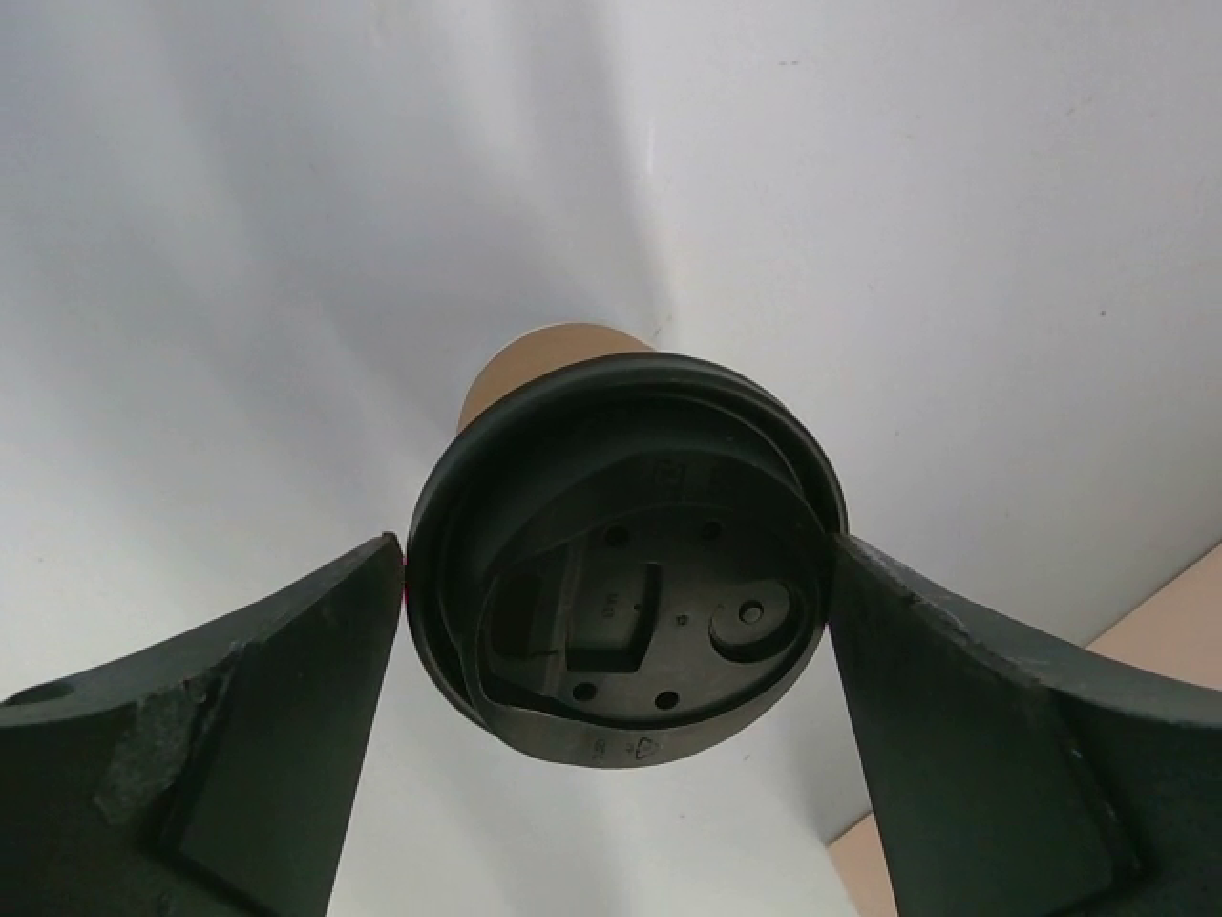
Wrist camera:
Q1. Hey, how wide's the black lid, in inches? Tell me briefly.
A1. Close to 3.1 inches.

